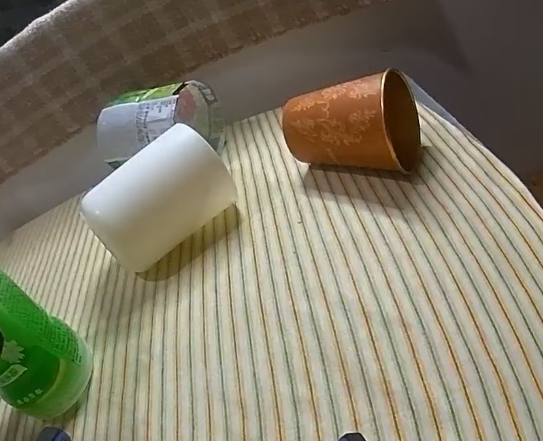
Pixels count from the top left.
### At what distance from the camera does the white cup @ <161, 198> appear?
around 26.7 centimeters

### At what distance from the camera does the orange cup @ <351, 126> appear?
around 26.6 centimeters

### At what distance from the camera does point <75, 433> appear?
around 20.7 centimeters

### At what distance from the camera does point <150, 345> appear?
around 24.2 centimeters

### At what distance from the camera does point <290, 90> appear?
around 45.2 centimeters

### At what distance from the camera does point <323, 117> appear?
around 27.8 centimeters

